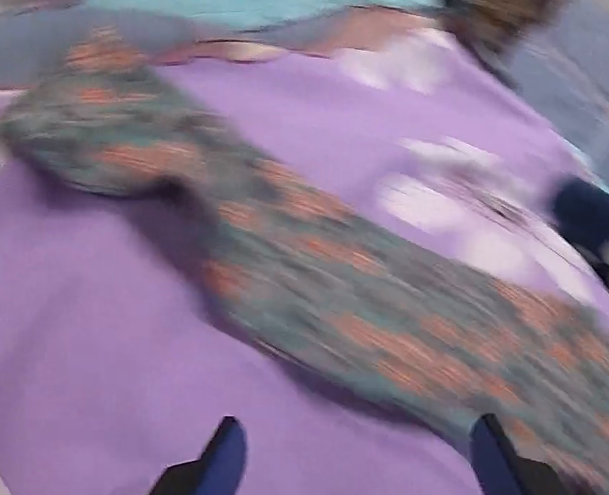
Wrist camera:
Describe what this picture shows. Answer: A blurry view of a grey-green and orange patterned cloth lying on purple fabric with white flowers.
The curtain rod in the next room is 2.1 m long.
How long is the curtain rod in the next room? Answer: 2.1 m
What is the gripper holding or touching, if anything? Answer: The gripper doesn't appear to be holding anything.
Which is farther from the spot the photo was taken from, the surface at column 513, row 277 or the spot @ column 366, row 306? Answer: surface at column 513, row 277
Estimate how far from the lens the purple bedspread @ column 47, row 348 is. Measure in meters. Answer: 0.121
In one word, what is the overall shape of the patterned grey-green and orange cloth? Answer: Elongated
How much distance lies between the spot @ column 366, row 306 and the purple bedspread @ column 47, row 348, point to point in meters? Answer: 0.135
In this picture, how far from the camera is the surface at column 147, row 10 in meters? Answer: 0.263
